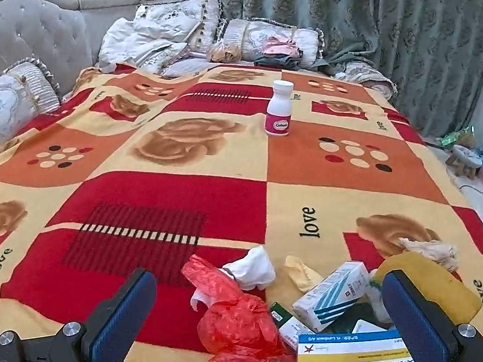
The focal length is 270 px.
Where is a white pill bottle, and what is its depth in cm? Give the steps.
Position in the image: (280, 109)
Edges: (275, 136), (283, 79)
Apparent size = √((283 − 275)² + (136 − 79)²) = 58 px
Actual size ≈ 11.3 cm
Distance from the camera = focal length × actual size / apparent size = 270 × 11.3 / 58 = 52.6 cm
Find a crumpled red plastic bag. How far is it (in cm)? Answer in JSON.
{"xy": [244, 334], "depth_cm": 17.4}
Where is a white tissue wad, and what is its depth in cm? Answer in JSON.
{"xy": [255, 268], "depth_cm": 23.9}
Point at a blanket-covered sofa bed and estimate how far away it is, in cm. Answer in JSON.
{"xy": [193, 193], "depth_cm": 36.3}
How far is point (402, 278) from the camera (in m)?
0.100
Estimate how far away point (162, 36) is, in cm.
141.0
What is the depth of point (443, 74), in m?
1.794
